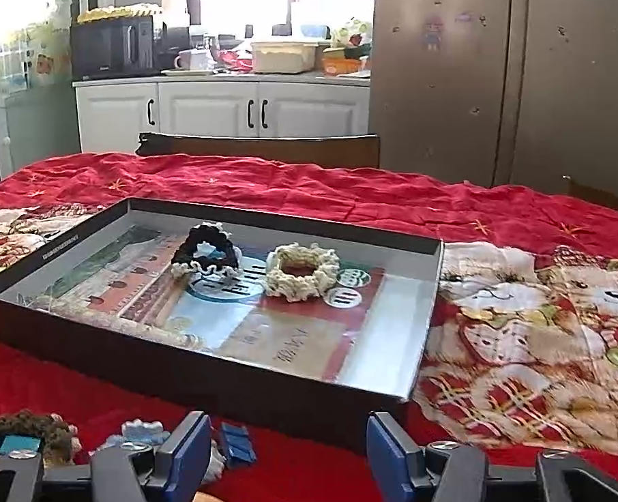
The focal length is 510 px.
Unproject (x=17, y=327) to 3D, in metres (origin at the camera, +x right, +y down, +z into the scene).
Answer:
(-0.206, 0.050, 0.315)

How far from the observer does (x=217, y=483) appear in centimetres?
23.3

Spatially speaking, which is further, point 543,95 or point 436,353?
point 543,95

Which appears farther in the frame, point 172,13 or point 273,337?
point 172,13

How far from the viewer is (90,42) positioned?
2.014 meters

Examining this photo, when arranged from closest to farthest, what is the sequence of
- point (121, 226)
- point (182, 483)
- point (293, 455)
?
point (182, 483), point (293, 455), point (121, 226)

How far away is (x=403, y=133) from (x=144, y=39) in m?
1.193

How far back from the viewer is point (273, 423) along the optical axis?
26.8 centimetres

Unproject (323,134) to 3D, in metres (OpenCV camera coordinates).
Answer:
(0.057, -0.442, 1.899)

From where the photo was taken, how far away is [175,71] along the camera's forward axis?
1978 mm

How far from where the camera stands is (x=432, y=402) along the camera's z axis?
296mm

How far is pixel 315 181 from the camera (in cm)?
67.0

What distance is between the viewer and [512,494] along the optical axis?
81 mm

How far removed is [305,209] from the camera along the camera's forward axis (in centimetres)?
58.6

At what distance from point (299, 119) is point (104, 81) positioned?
0.889 meters

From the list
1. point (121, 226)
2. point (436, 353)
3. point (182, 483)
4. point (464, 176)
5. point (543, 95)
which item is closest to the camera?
point (182, 483)

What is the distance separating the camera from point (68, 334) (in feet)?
0.975

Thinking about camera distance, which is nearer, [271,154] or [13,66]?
[271,154]

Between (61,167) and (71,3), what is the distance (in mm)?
1894

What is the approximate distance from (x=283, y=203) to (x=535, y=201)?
0.338m

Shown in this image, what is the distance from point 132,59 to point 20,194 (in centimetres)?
156.0

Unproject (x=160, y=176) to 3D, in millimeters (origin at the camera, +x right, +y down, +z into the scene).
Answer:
(-209, -108, 697)

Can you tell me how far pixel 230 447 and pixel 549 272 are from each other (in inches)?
13.86
